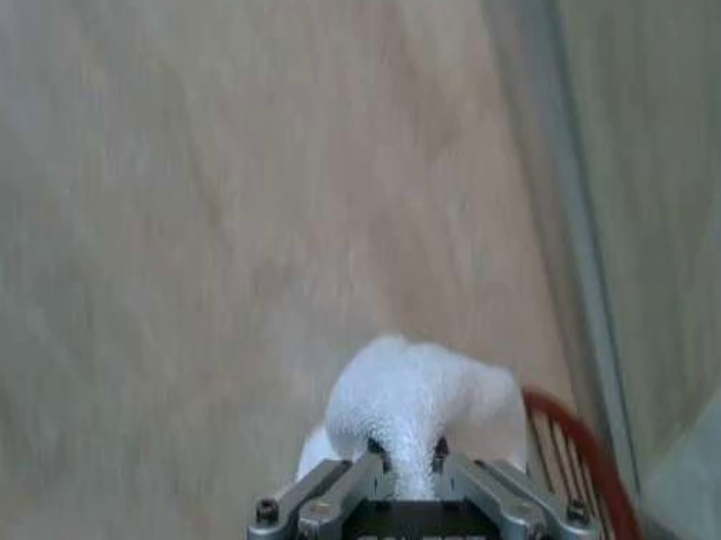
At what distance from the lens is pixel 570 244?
46.1cm

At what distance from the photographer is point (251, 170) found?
351 millimetres

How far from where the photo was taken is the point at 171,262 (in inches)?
13.37

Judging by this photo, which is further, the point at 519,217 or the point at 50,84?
the point at 519,217

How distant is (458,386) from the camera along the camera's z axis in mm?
208

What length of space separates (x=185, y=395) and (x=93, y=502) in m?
0.087

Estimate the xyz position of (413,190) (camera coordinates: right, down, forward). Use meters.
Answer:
(0.046, -0.052, 0.407)

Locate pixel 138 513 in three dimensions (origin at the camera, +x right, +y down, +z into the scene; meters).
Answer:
(-0.172, 0.142, 0.359)

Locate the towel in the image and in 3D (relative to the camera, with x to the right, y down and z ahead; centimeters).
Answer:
(415, 395), at (2.3, 4.0, 19.6)

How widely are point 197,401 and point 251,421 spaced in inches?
1.79

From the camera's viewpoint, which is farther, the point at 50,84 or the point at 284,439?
the point at 284,439

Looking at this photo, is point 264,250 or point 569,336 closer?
point 264,250

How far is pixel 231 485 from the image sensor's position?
1.267 ft

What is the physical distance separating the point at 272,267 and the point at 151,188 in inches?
3.73

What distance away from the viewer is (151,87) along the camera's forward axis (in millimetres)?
317

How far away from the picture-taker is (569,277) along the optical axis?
466 millimetres

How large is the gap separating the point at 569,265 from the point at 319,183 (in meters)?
0.265

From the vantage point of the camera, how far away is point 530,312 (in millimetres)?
485
